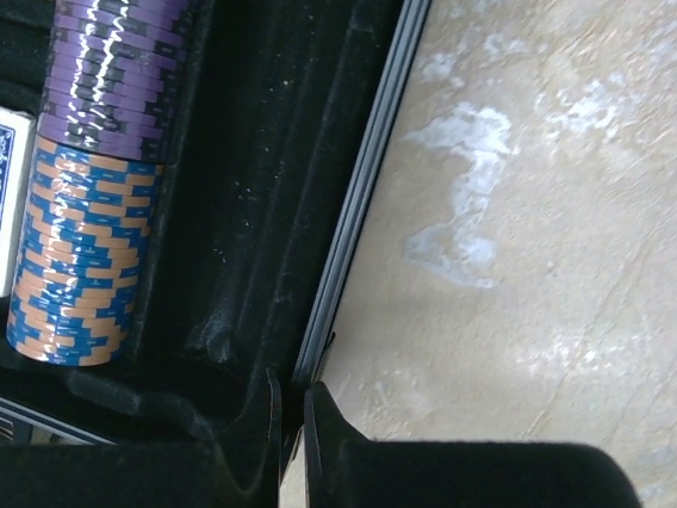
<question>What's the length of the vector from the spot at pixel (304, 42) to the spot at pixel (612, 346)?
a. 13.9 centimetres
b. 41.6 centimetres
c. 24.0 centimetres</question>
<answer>a. 13.9 centimetres</answer>
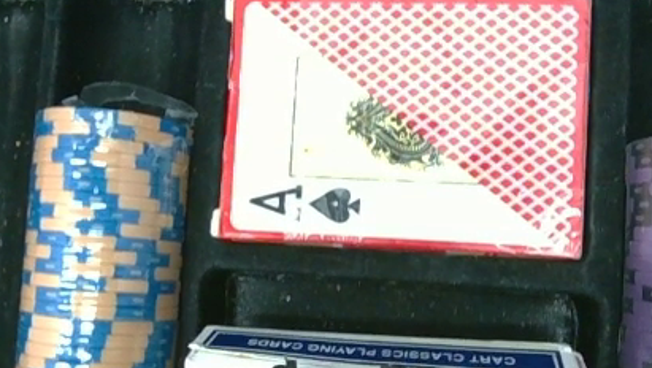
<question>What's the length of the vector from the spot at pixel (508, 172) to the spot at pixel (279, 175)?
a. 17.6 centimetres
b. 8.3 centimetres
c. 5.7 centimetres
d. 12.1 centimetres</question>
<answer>c. 5.7 centimetres</answer>
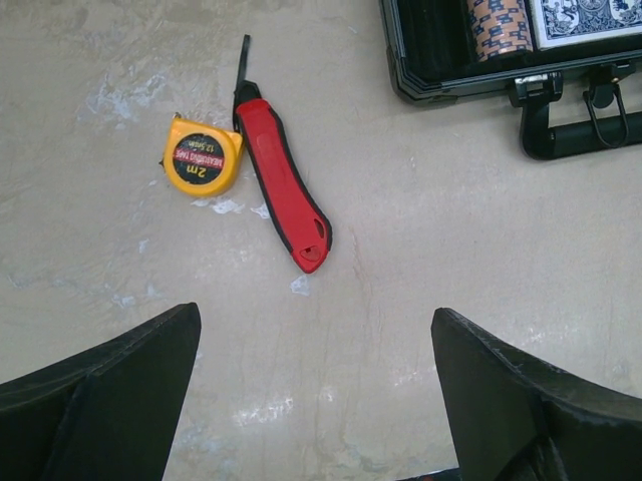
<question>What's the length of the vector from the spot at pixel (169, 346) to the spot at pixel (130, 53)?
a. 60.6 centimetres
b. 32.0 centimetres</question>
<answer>b. 32.0 centimetres</answer>
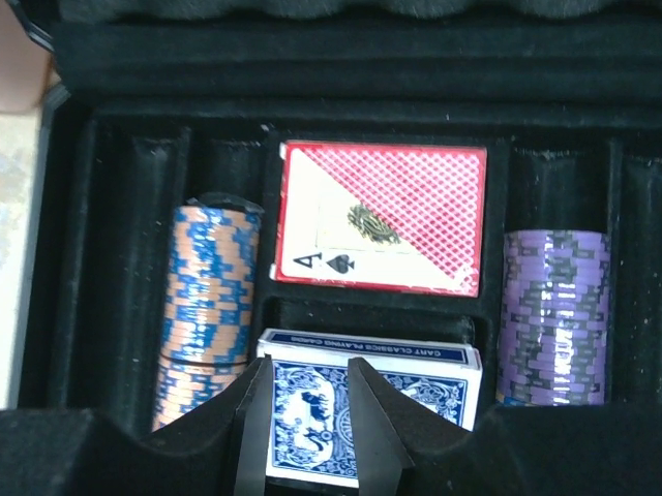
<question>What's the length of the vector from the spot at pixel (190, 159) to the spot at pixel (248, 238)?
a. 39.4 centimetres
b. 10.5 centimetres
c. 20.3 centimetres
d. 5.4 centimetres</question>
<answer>d. 5.4 centimetres</answer>
